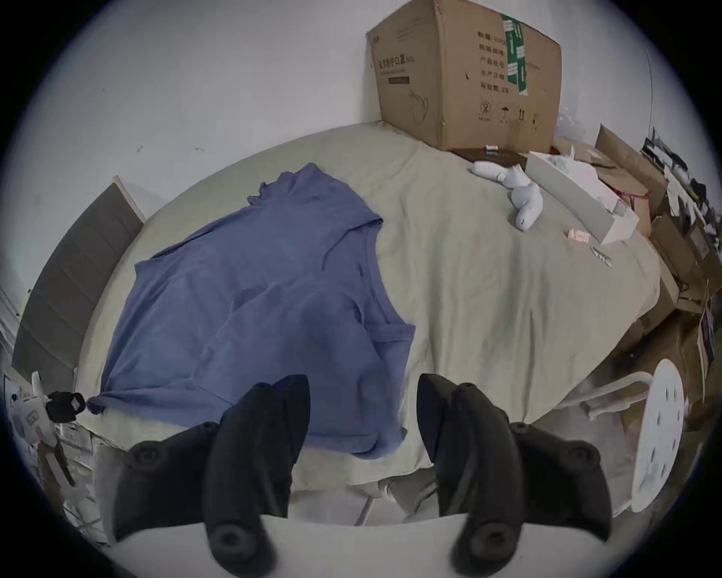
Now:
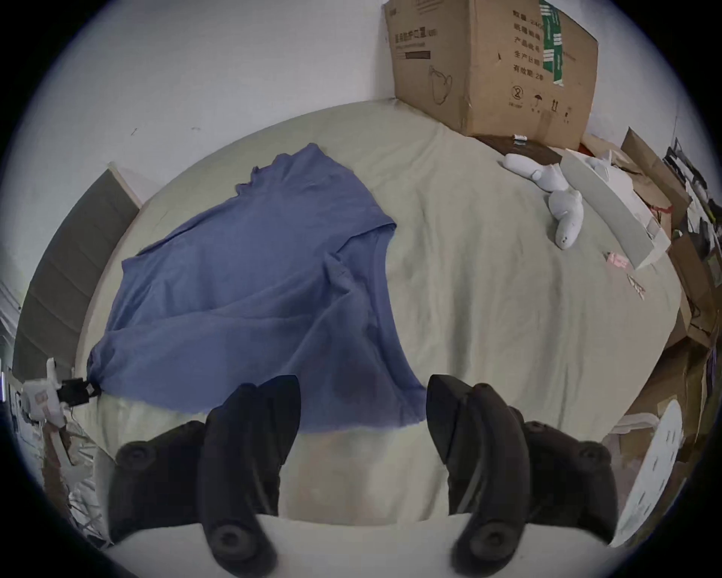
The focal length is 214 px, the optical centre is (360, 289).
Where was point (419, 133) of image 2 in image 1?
[402, 151]
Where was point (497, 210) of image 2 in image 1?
[464, 205]
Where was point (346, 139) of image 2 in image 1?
[339, 159]
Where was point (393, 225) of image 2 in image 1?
[380, 220]
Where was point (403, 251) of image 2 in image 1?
[388, 238]
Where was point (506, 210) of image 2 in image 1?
[472, 205]
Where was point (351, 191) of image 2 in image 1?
[346, 199]
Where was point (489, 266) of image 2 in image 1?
[456, 244]
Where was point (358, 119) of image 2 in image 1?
[349, 141]
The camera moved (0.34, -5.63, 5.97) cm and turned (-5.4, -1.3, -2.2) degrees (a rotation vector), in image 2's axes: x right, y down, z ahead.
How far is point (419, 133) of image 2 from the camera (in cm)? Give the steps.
Match in image 1: (402, 151)
Lens distortion: too large to triangulate
Depth by eye ≈ 40.2 cm
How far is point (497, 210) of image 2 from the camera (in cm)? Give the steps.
Match in image 1: (464, 205)
Lens distortion: too large to triangulate
Depth by eye ≈ 24.3 cm
